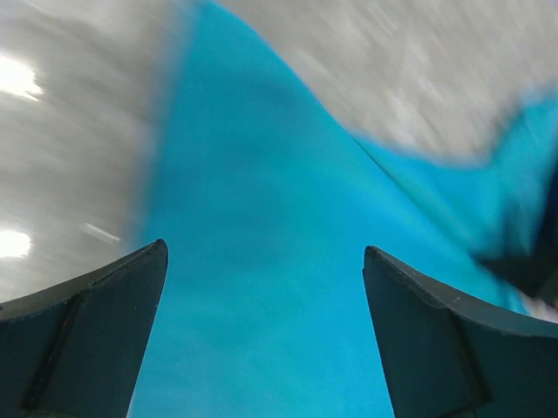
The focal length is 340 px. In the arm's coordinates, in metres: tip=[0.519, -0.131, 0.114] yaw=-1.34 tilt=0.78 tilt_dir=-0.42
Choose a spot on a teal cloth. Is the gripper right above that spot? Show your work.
Teal cloth: at (270, 200)
Spot straight below the gripper: (197, 203)
Error right in the image ≈ 0.055 m
Error up in the image ≈ -0.005 m
Image right, in the arm's axes = (cos(yaw), sin(yaw)) = (cos(-1.34), sin(-1.34)) = (0.229, -0.973)
Image up, in the arm's axes = (-sin(yaw), cos(yaw)) = (0.973, 0.229)
Move = error right × image right + error up × image up = 0.055 × (0.229, -0.973) + (-0.005) × (0.973, 0.229) = (0.008, -0.055) m
Target = tip + move = (0.519, -0.131) + (0.008, -0.055) = (0.527, -0.186) m
Distance to move = √(0.008² + (-0.055)²) = 0.056 m
Lined up (within 0.02 m)? 0.056 ≥ 0.02, so no
